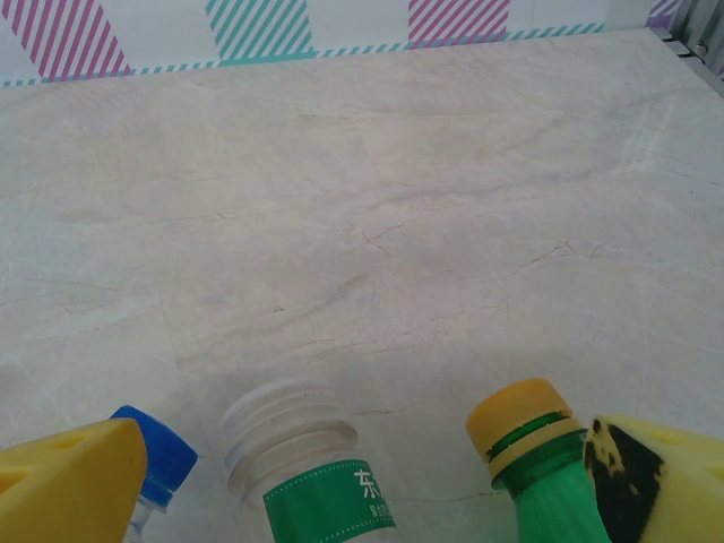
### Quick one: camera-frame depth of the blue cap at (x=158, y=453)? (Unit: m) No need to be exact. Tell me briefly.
That's 0.13 m.

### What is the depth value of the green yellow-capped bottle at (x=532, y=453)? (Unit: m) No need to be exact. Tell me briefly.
About 0.12 m.

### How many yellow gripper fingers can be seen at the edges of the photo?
Two

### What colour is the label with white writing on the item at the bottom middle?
Green

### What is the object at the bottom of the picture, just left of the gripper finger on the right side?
It is a green bottle with a yellow-orange cap.

